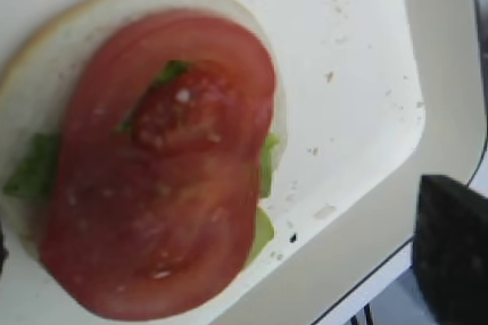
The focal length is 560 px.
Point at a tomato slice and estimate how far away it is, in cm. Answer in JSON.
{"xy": [149, 233], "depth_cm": 15.0}
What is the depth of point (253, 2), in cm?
17.9
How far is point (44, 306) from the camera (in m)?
0.181
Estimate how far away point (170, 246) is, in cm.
15.5
